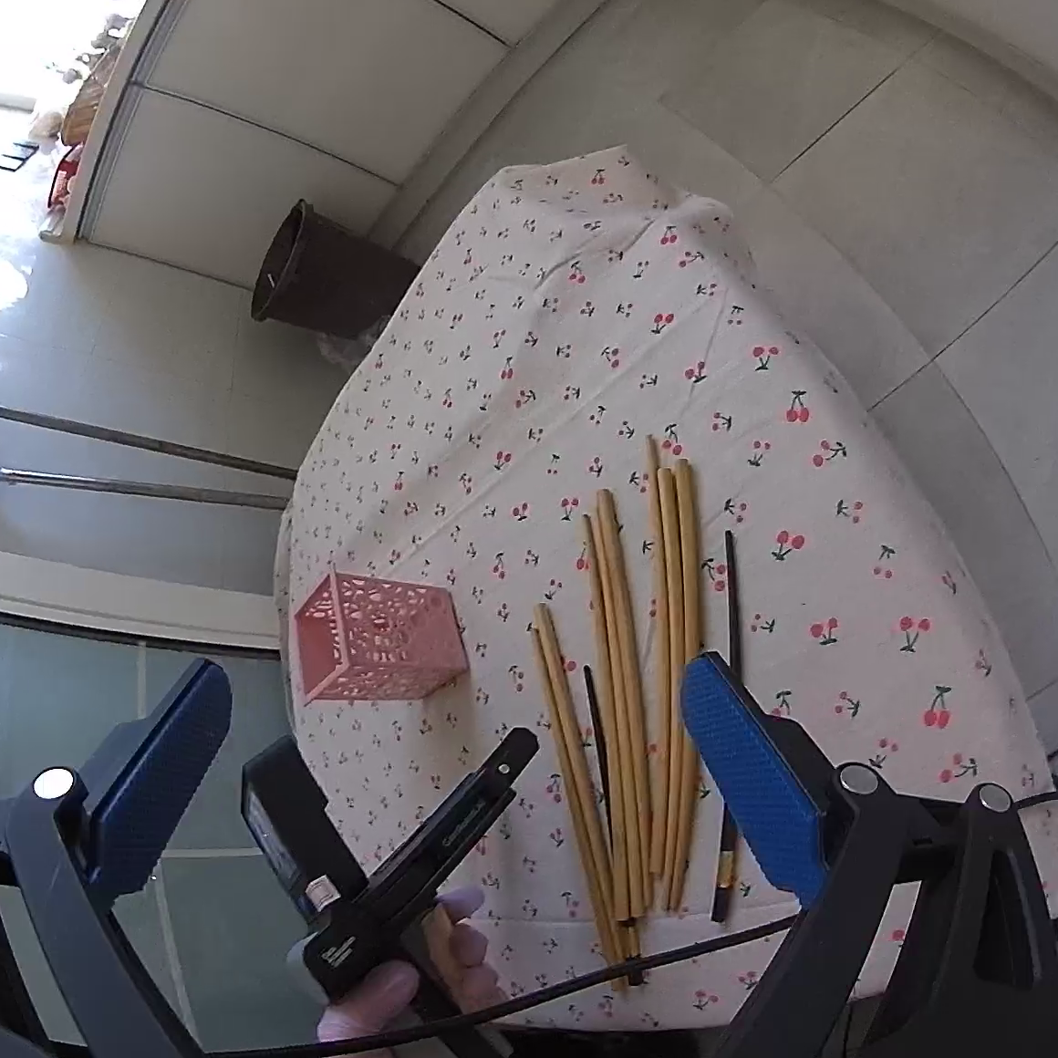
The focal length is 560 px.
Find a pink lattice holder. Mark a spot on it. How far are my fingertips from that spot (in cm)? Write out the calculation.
Where the fingertips would meet: pixel (462, 663), depth ≈ 12.9 cm
Pink lattice holder: pixel (368, 639), depth ≈ 35.4 cm
Ahead = object depth - fingertip depth = 35.4 - 12.9 = 22.5 cm
Right of the fingertips ≈ -5.9 cm
Down from the fingertips ≈ 4.9 cm
Distance = √(ahead² + right² + down²) = √(22.5² + (-5.9)² + 4.9²) = 23.8 cm
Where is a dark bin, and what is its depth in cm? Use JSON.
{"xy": [322, 277], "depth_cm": 96.1}
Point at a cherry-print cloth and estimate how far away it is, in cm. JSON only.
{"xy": [586, 310], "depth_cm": 36.0}
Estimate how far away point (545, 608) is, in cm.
33.9
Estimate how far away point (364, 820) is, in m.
0.47
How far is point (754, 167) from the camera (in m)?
0.52
